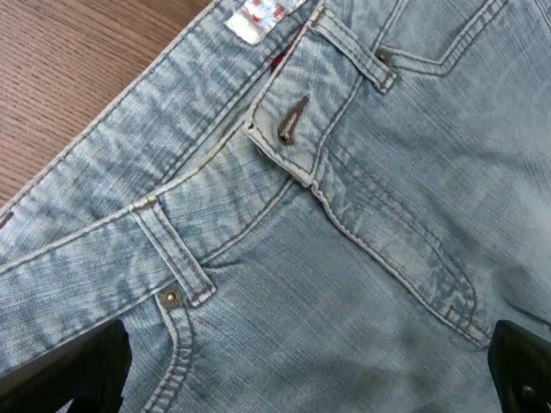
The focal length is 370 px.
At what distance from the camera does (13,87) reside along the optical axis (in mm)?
167

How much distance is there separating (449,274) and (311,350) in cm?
9.8

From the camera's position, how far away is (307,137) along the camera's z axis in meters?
0.194

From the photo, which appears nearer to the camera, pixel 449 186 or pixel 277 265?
pixel 277 265

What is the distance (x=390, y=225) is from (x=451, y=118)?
0.078m

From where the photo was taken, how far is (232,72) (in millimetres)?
185

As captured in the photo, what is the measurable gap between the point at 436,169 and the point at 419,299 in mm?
79

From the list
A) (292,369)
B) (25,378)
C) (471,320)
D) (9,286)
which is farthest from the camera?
(471,320)

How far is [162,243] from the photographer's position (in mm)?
172

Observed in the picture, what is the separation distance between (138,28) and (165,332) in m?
0.141

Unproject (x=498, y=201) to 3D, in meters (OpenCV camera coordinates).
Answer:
(0.145, -0.003, 0.228)

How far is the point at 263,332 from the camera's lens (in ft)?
0.606

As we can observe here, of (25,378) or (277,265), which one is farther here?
(277,265)

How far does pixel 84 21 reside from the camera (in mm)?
175

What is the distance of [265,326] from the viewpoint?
185mm

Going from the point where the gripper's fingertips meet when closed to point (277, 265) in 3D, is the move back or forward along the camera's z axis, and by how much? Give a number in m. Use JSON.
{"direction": "forward", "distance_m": 0.095}

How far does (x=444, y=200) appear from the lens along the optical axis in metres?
0.220

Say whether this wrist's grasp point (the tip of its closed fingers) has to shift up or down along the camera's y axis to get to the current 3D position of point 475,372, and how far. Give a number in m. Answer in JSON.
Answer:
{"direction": "down", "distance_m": 0.069}

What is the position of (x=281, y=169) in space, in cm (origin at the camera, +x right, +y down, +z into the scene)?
(0.4, -1.9, 18.9)

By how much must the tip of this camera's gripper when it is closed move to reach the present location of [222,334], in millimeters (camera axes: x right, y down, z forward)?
(-33, 26, 83)

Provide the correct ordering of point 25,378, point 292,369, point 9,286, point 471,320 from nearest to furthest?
point 25,378 → point 9,286 → point 292,369 → point 471,320

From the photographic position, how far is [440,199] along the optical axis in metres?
0.220

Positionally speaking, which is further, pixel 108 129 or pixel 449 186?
pixel 449 186

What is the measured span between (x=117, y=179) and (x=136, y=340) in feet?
0.236

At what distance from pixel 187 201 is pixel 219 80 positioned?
0.197 feet

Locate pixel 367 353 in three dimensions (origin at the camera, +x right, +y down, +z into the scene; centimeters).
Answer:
(5.1, 8.2, 20.2)

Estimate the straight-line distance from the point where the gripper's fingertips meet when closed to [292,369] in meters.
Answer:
0.108
